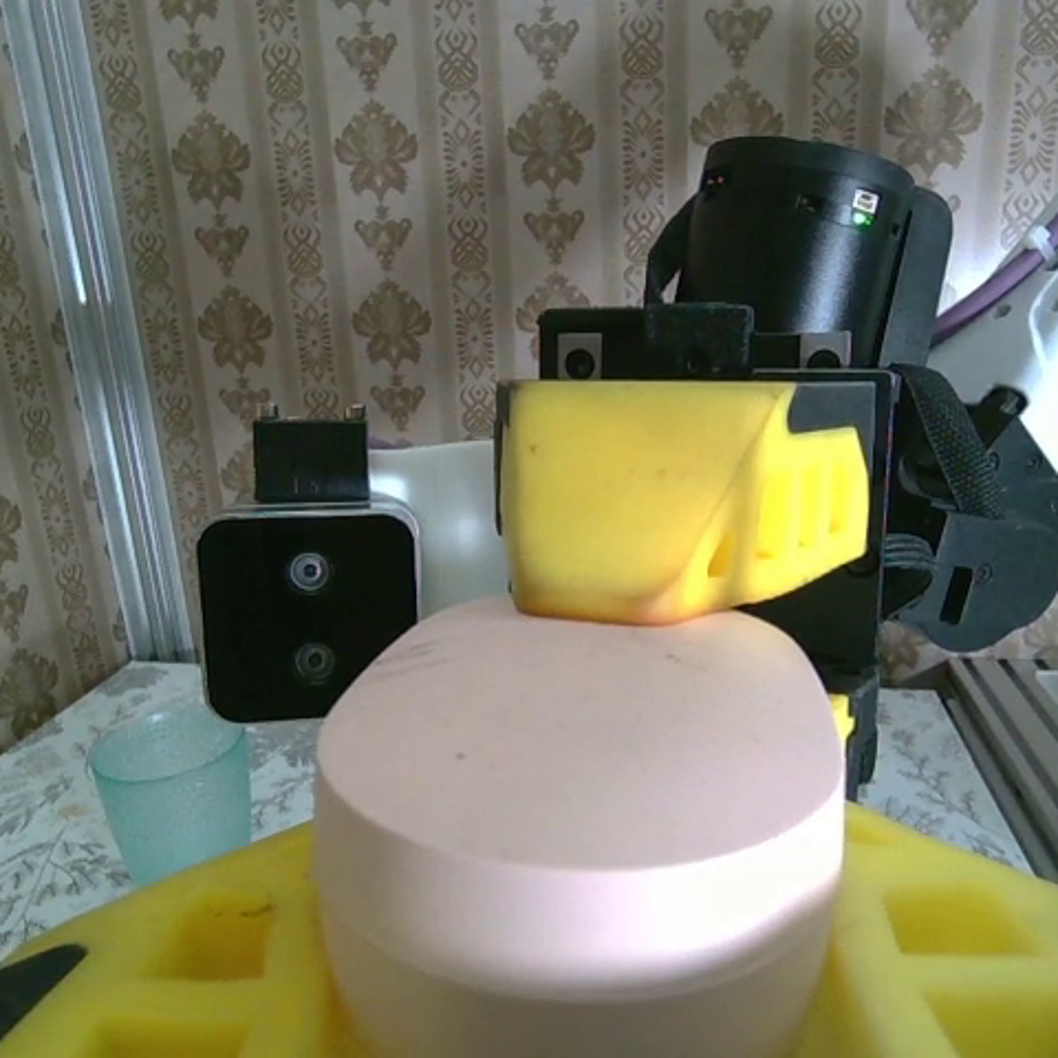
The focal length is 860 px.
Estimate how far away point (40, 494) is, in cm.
69.8
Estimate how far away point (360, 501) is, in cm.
17.2
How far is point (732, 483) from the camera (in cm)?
8.9
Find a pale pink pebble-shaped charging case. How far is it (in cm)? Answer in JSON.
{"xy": [578, 825], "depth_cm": 5.5}
